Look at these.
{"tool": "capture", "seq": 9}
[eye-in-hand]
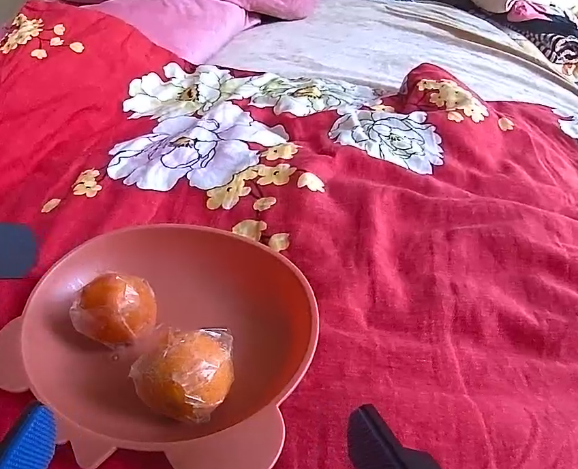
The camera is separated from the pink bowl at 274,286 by 216 mm.
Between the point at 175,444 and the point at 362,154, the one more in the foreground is the point at 175,444.
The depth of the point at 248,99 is 447 mm.
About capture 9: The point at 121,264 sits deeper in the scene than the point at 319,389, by 57 mm.
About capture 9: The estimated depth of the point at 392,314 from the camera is 213 mm.
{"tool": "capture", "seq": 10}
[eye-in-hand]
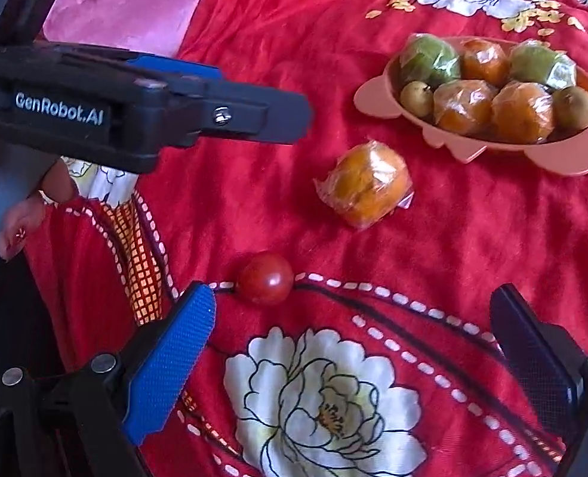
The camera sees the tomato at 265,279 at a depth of 176 mm.
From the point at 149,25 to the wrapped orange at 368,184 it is 351 mm.
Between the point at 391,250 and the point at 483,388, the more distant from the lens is the point at 391,250.
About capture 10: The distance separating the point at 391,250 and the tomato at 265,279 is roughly 63 mm.
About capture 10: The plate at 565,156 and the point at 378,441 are 164 mm apart.
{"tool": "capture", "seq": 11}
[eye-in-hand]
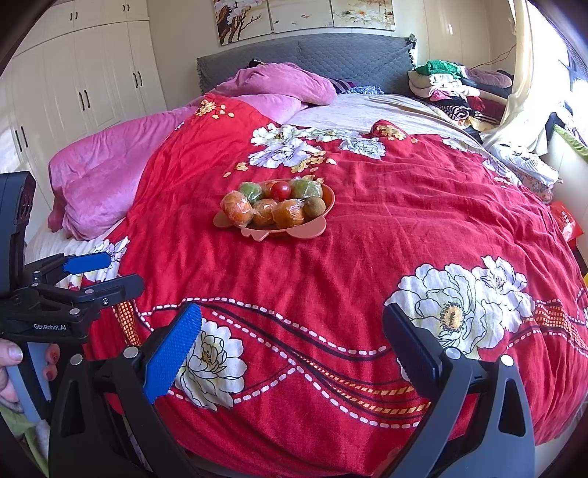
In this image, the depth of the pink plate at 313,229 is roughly 255 mm.
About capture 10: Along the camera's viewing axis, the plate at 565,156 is 147 mm out.
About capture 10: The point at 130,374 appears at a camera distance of 79 mm.
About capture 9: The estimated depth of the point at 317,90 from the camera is 484 mm.
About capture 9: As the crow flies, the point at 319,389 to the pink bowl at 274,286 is 61 mm.
